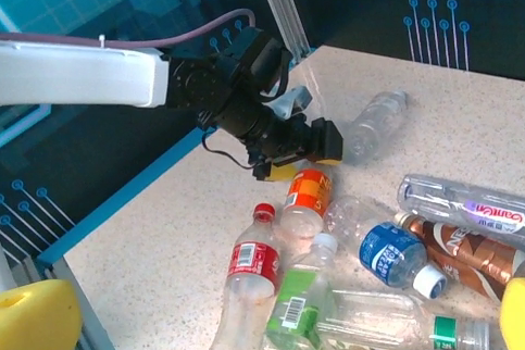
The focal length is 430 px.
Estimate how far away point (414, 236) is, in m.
0.481
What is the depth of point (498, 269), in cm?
40.4
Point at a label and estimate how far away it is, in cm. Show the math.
Pixel: (383, 247)
Edges: (369, 270), (400, 229)
Size in the image = √((400 − 369)² + (270 − 229)²) = 51 px
Actual size ≈ 5.7 cm
Depth = focal length × actual size ÷ size in the image = 430 × 5.7 ÷ 51 = 48.1 cm
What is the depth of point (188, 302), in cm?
57.9
